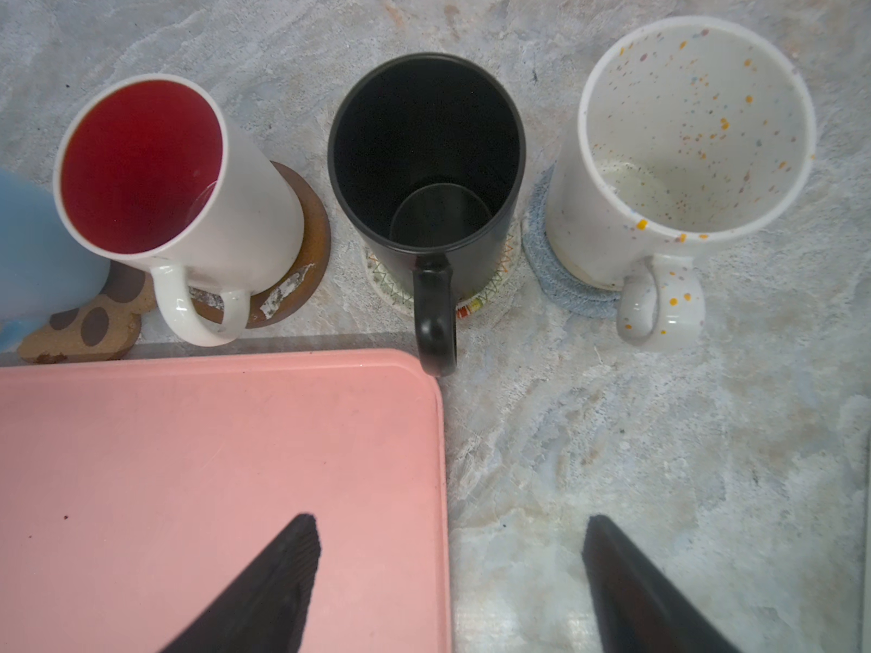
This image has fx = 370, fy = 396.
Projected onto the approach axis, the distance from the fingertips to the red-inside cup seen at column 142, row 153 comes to 15.9cm.
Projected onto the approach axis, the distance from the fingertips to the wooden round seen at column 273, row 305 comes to 16.0cm.
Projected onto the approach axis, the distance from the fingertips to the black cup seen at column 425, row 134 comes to 15.9cm.
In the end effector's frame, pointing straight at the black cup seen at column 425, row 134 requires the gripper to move up.
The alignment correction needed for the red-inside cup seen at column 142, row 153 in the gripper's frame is 17.6cm left and 7.8cm up.
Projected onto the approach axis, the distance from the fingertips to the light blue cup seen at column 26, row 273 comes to 13.5cm.
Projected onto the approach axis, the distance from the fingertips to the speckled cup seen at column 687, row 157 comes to 16.0cm.
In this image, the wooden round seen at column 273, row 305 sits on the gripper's left.
